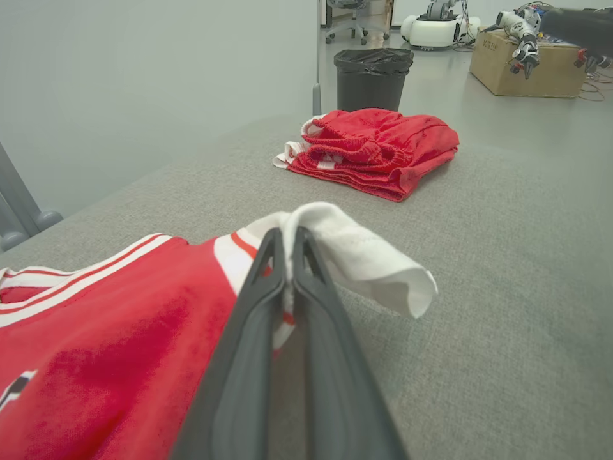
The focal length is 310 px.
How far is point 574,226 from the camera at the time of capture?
30.6cm

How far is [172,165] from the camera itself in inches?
15.81

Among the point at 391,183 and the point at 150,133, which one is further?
the point at 150,133

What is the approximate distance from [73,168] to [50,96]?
0.434ft

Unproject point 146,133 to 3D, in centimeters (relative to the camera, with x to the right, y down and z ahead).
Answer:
(-35.3, -21.2, 65.0)

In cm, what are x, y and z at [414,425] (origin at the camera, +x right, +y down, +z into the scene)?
(5.4, 9.8, 16.1)

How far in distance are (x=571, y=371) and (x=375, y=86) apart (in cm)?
109.0

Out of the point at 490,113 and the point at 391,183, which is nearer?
the point at 391,183

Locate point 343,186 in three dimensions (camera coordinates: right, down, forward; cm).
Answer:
(3.8, -4.6, 32.9)

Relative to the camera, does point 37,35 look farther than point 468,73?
No

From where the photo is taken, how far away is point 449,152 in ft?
1.157

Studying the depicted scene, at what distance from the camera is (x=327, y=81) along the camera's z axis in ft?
4.113

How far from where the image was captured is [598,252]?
282 mm

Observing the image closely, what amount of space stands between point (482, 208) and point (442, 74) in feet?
7.634

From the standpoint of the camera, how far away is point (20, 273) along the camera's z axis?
0.228m

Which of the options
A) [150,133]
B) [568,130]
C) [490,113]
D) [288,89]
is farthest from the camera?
[490,113]

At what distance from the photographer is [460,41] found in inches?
112.43

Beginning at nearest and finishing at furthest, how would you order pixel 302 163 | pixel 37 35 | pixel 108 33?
pixel 302 163
pixel 37 35
pixel 108 33

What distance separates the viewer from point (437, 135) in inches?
13.52

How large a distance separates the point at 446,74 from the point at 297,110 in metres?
1.625

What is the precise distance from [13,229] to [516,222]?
72.2 centimetres

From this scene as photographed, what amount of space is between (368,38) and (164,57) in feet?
11.504

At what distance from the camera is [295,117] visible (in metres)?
0.542
